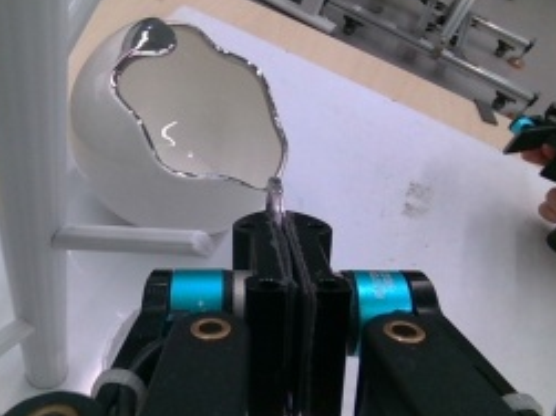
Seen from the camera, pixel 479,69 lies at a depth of 210.8 cm.
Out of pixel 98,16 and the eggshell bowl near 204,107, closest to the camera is the eggshell bowl near 204,107.
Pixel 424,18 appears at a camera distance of 227.0 cm.
